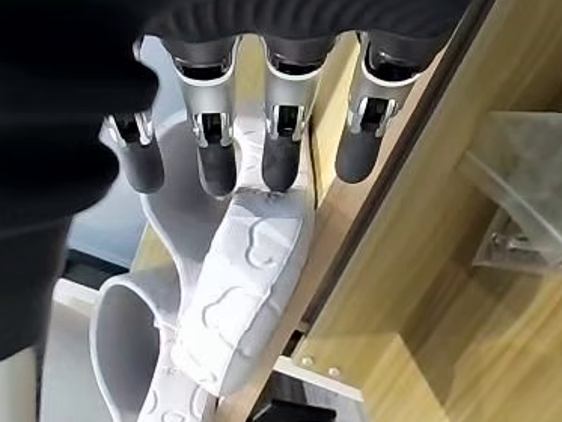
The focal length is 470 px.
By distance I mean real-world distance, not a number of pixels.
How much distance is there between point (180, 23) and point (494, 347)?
426 millimetres

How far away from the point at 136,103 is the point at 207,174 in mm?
107

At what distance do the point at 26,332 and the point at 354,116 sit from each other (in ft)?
0.347

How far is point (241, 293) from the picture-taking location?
17.1cm

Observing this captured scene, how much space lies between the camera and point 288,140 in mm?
157

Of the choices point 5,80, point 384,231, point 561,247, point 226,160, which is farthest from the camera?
point 384,231

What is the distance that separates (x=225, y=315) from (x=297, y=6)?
0.120 metres

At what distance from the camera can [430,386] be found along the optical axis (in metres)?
0.486

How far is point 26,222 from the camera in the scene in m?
0.059

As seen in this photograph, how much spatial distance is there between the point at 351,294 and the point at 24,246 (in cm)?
52.8

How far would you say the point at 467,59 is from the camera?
0.439 metres

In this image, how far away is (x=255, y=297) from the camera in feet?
0.557

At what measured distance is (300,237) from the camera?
6.81 inches

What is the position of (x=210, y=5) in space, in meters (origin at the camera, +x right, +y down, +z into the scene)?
(-0.011, -0.031, 0.075)

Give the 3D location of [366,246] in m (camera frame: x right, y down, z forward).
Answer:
(0.096, 0.041, 0.540)

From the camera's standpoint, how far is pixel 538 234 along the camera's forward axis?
14.82 inches

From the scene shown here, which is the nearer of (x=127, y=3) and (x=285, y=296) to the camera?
(x=127, y=3)

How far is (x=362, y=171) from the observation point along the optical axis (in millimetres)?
162

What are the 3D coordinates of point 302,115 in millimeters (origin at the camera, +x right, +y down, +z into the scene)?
(6, -29, 151)

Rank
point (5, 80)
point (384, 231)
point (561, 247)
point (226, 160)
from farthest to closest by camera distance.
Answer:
1. point (384, 231)
2. point (561, 247)
3. point (226, 160)
4. point (5, 80)

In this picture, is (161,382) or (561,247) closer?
(161,382)

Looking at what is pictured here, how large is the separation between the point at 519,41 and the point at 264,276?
366 mm

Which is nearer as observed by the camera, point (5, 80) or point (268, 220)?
point (5, 80)
